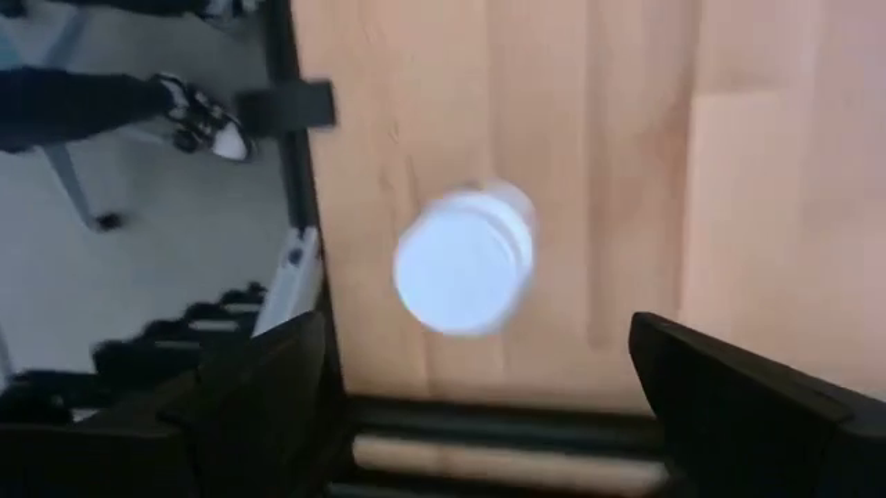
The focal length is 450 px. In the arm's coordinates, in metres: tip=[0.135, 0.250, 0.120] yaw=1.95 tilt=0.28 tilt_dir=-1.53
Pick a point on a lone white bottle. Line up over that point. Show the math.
Lone white bottle: at (464, 260)
Going straight down, the gripper lands at: (504, 276)
Offset right in the picture: about -0.013 m
Offset up in the picture: about 0.005 m
Picture right, in the arm's axes = (cos(yaw), sin(yaw)) = (cos(1.95), sin(1.95)) = (-0.370, 0.929)
Picture up, in the arm's axes = (-sin(yaw), cos(yaw)) = (-0.929, -0.370)
Move = offset right * picture right + offset up * picture up = -0.013 * (-0.370, 0.929) + 0.005 * (-0.929, -0.370) = (0.000, -0.014) m
Target = tip + move = (0.135, 0.250) + (0.000, -0.014) = (0.135, 0.236) m
Length of the move = sqrt(0.000^2 + (-0.014)^2) = 0.014 m
Lined up before the move (within 0.02 m)? 0.014 < 0.02, so yes
